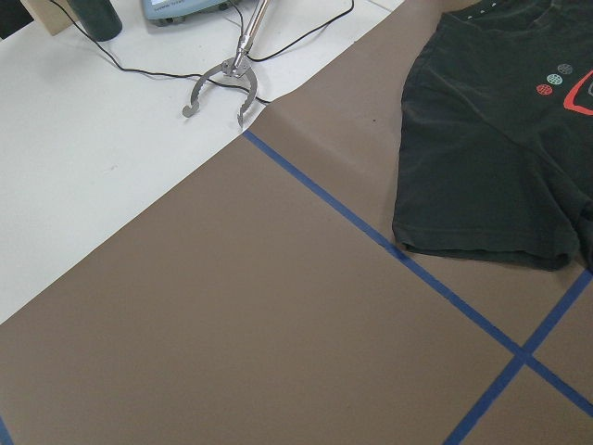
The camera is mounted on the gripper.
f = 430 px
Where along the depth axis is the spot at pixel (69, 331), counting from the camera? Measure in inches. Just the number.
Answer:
18.0
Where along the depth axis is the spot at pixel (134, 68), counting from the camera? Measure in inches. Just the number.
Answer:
32.0
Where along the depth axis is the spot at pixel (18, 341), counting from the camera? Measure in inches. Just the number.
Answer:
18.0
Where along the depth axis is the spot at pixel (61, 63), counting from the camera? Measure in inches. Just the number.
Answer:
33.4
